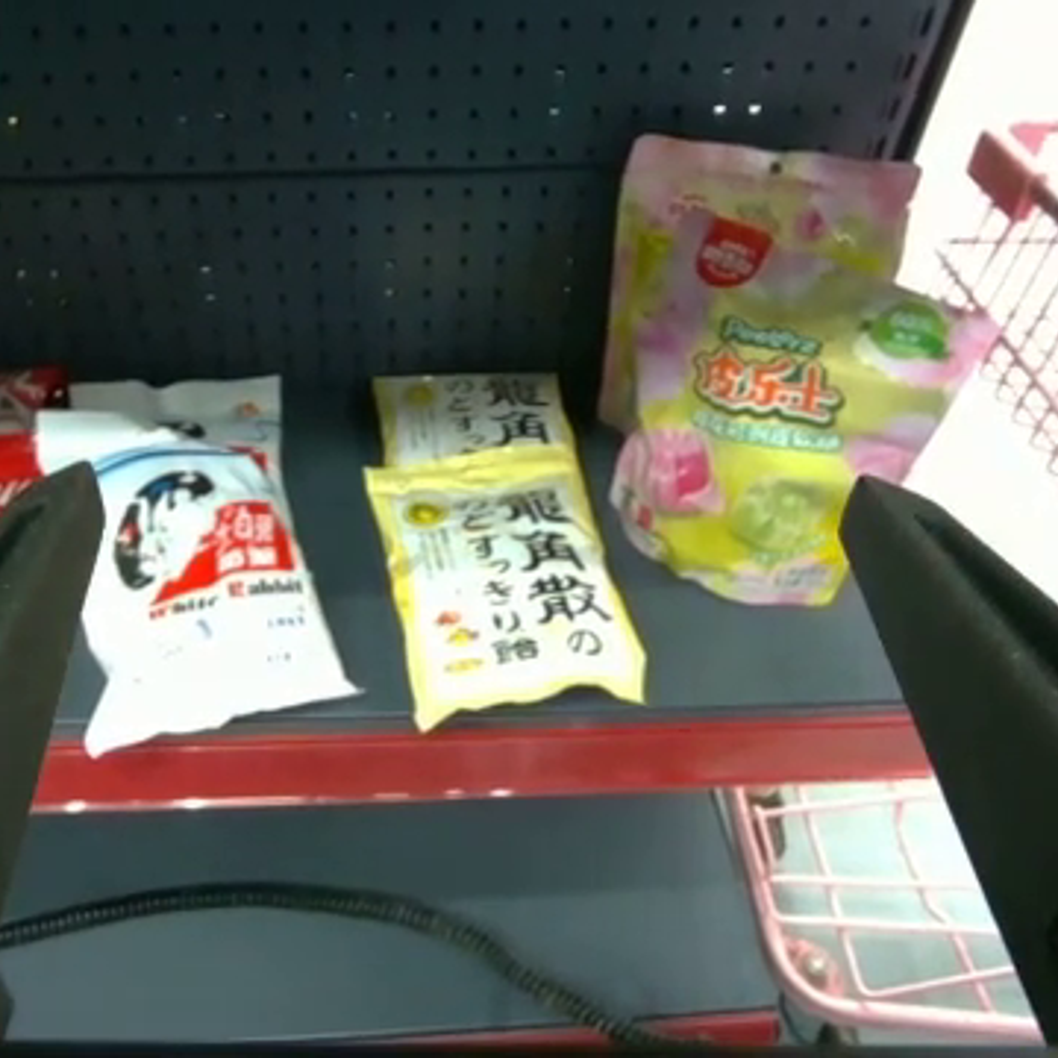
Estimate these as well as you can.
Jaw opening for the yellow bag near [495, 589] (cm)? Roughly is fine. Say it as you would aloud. Twelve centimetres.
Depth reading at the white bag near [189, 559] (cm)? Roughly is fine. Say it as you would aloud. Fifty-one centimetres.
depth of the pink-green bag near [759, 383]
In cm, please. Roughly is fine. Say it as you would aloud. Fifty centimetres.
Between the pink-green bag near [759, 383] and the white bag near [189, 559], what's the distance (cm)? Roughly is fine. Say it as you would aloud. Thirty-one centimetres.
